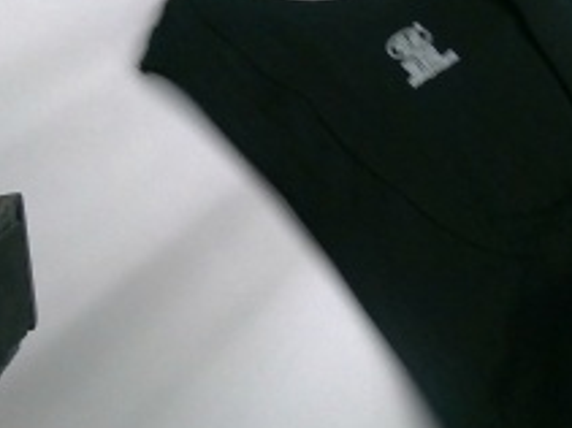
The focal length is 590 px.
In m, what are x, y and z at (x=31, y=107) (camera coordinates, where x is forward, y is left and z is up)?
(0.196, 0.087, 0.037)

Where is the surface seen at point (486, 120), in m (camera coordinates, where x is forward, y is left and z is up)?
(0.246, -0.083, 0.039)

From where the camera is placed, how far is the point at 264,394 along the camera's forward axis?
0.187 m

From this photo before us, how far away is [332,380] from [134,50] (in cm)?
13.7

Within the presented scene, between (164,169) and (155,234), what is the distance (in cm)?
2.4

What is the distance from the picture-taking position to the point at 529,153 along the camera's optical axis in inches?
9.71

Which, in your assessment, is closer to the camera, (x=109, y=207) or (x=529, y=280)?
(x=109, y=207)

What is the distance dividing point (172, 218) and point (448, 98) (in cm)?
12.6

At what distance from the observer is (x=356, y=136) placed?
0.225 metres

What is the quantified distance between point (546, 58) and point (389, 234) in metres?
0.125

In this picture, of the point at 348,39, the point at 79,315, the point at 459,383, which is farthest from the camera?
the point at 348,39

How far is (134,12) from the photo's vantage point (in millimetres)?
220

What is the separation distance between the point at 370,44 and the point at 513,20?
79mm

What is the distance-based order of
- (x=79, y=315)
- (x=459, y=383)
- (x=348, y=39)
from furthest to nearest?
(x=348, y=39) → (x=459, y=383) → (x=79, y=315)

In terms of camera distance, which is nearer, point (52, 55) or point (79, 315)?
point (79, 315)

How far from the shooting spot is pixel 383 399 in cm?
19.7

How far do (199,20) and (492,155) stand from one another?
129 mm

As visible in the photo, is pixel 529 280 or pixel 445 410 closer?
pixel 445 410

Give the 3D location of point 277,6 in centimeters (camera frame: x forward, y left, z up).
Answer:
(23.5, 0.3, 8.5)

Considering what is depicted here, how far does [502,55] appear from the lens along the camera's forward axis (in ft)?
0.858

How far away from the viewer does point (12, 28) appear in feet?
0.669

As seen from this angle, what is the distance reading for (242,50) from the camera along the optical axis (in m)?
0.223

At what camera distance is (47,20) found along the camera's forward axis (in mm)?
209
